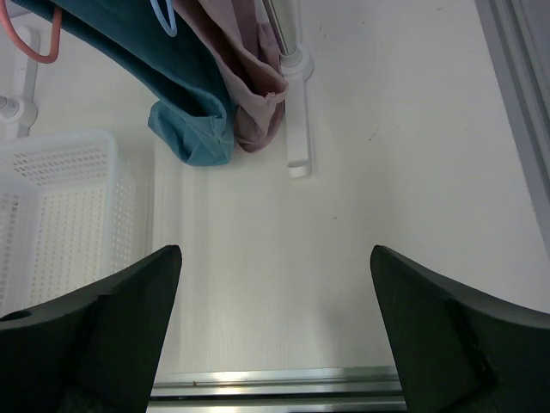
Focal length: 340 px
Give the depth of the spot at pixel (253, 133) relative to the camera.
47.2 cm
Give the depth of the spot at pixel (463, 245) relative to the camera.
41.0 cm
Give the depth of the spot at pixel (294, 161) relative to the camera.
46.3 cm
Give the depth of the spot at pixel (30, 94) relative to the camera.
62.7 cm
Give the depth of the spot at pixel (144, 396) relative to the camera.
11.2 cm
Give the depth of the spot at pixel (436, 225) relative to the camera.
42.3 cm
